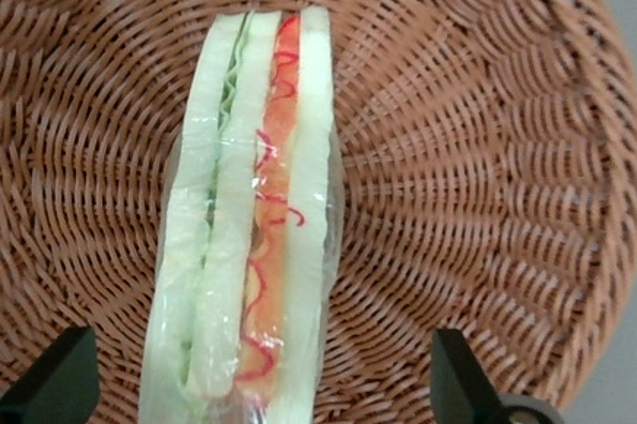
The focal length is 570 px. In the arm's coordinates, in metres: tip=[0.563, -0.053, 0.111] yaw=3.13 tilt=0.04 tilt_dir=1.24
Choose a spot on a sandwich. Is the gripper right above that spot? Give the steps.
Sandwich: pixel (244, 234)
Where the gripper would land: (268, 336)
Gap right in the picture: about -0.007 m
Gap up in the picture: about 0.028 m
Picture right, in the arm's axes = (cos(yaw), sin(yaw)) = (cos(3.13), sin(3.13)) = (-1.000, 0.012)
Picture up, in the arm's axes = (-sin(yaw), cos(yaw)) = (-0.012, -1.000)
Move = gap right * picture right + gap up * picture up = -0.007 * (-1.000, 0.012) + 0.028 * (-0.012, -1.000) = (0.007, -0.028) m
Goal = tip + move = (0.563, -0.053) + (0.007, -0.028) = (0.570, -0.081) m
Length of the move = sqrt(0.007^2 + (-0.028)^2) = 0.029 m
Lined up (within 0.02 m)? 0.029 >= 0.02, so no
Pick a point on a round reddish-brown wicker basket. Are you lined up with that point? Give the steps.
Round reddish-brown wicker basket: pixel (498, 133)
Where the gripper would land: (268, 336)
Gap right in the picture: about 0.097 m
Gap up in the picture: about 0.042 m
Picture right, in the arm's axes = (cos(yaw), sin(yaw)) = (cos(3.13), sin(3.13)) = (-1.000, 0.012)
Picture up, in the arm's axes = (-sin(yaw), cos(yaw)) = (-0.012, -1.000)
Move = gap right * picture right + gap up * picture up = 0.097 * (-1.000, 0.012) + 0.042 * (-0.012, -1.000) = (-0.098, -0.041) m
Goal = tip + move = (0.563, -0.053) + (-0.098, -0.041) = (0.465, -0.094) m
Length of the move = sqrt((-0.098)^2 + (-0.041)^2) = 0.106 m
Lined up (within 0.02 m)? 0.106 >= 0.02, so no
